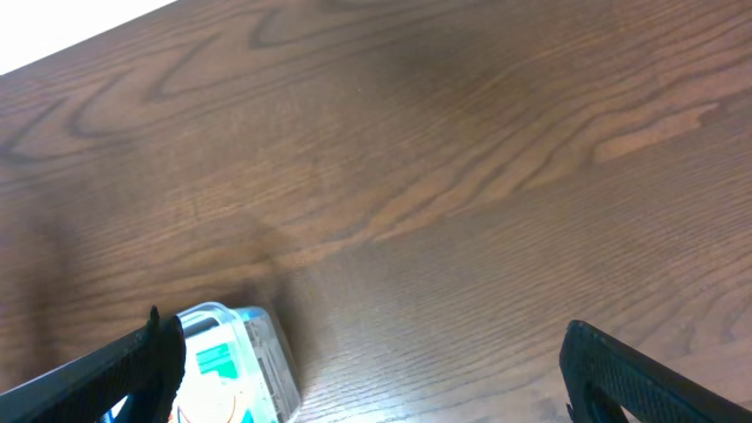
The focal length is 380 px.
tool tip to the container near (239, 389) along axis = 0.151 m.
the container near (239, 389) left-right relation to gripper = Left.
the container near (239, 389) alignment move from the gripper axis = 0.111 m left, then 0.194 m down.
